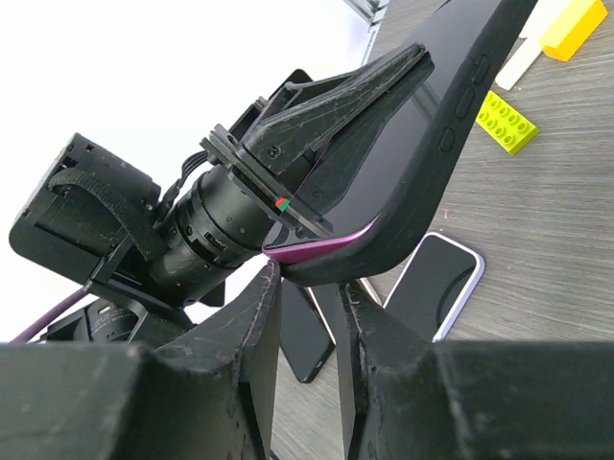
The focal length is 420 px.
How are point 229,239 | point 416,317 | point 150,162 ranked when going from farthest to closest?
point 150,162 → point 416,317 → point 229,239

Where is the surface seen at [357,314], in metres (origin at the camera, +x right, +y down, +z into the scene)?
(0.012, 0.020, 0.098)

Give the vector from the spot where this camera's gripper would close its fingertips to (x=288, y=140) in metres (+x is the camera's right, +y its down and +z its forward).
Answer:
(-0.008, -0.055, 0.027)

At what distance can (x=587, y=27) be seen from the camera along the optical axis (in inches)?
14.31

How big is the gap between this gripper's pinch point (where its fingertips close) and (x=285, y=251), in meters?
0.02

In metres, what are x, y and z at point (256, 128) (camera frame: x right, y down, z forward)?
(-0.022, -0.043, 0.179)

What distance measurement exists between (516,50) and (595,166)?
16.6 centimetres

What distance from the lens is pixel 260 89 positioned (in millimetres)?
647

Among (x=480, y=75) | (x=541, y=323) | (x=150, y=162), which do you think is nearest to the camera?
(x=480, y=75)

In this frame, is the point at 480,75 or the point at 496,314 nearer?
the point at 480,75

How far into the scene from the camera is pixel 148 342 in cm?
22.7

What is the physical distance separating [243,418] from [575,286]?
32.1 cm

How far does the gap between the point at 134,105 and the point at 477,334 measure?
1.629ft

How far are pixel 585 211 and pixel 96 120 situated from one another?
0.55 metres

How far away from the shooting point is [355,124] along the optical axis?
17.2 cm

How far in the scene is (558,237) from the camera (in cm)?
33.3

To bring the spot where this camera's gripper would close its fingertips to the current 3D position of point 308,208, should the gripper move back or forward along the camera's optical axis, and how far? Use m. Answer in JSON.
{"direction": "forward", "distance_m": 0.034}

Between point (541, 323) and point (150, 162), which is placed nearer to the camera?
point (541, 323)

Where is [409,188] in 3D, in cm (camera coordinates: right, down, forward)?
(2.6, -1.0, 10.4)

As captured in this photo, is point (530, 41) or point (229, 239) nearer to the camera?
point (229, 239)

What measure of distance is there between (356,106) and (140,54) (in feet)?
1.60

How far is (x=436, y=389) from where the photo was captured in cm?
4.0

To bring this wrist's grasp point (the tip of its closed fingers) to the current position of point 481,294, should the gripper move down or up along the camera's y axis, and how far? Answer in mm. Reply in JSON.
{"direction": "down", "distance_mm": 41}

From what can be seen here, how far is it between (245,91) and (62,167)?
45.8cm

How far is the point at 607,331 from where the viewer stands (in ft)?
0.93

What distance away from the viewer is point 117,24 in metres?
0.53

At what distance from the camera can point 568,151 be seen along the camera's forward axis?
349 millimetres
